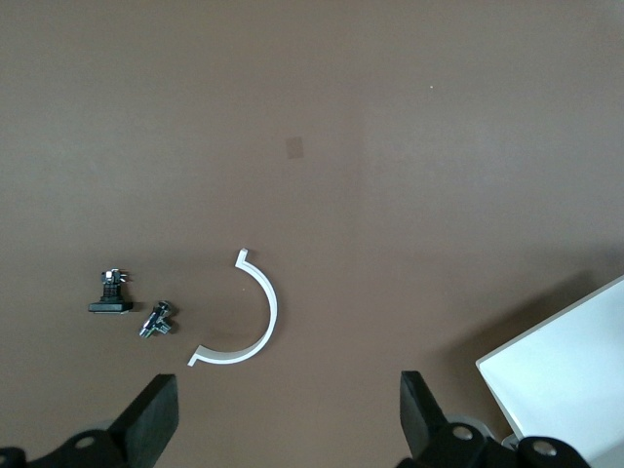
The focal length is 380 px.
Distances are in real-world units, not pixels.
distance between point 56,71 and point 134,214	8.9 inches.
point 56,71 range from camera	20.9 inches.
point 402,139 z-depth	21.4 inches.
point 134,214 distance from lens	21.9 inches.
